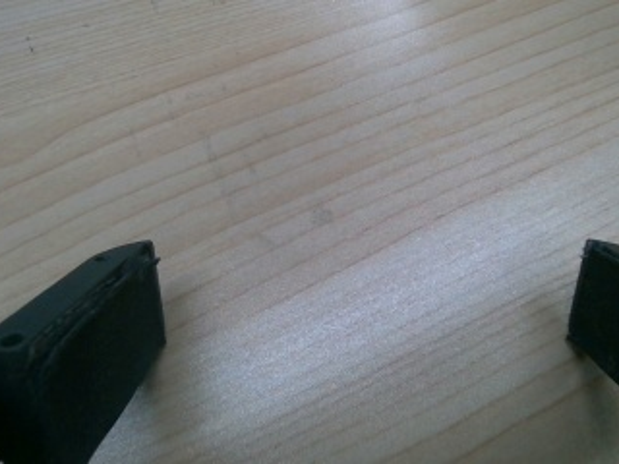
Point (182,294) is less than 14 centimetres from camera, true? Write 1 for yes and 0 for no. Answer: 1
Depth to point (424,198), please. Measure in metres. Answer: Roughly 0.112 metres from the viewpoint.
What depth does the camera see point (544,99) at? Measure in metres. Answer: It's about 0.125 metres away.
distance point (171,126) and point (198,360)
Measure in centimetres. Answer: About 6.9 centimetres.
